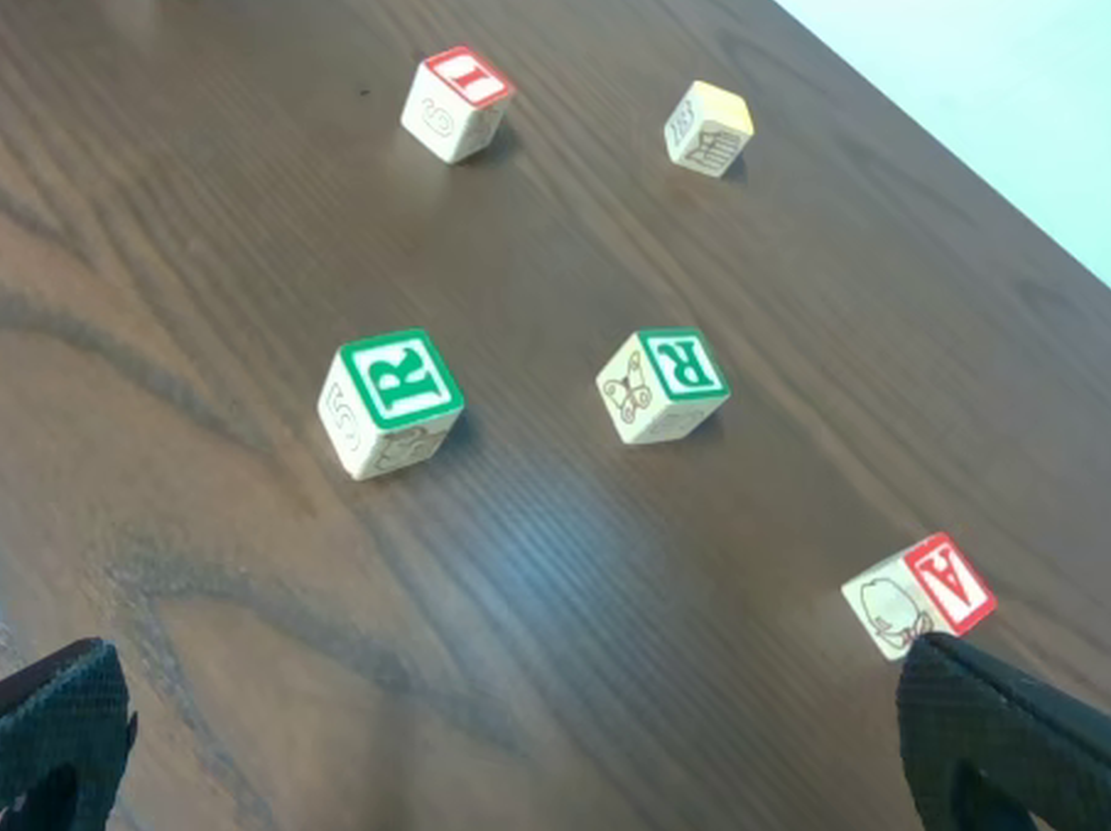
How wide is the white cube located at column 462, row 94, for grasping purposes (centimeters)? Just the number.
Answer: 4
